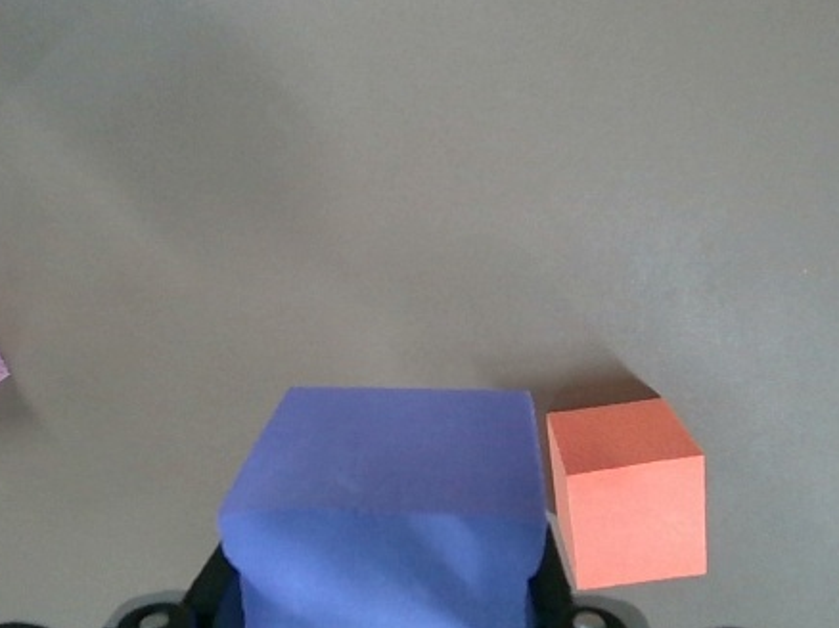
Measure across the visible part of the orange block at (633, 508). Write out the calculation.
Actual size ≈ 8.1 cm
Edge pixels: (619, 405), (643, 580)
Apparent size = √((643 - 619)² + (580 - 405)²) = 177 px
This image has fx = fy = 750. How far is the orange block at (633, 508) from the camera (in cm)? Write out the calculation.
Distance = focal length · actual size / apparent size = 750 · 8.1 / 177 = 34.3 cm
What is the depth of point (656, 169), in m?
0.34
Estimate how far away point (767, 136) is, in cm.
34.0
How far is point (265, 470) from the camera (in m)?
0.14
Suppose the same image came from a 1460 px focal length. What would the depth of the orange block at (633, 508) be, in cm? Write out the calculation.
Distance = focal length · actual size / apparent size = 1460 · 8.1 / 177 = 66.8 cm
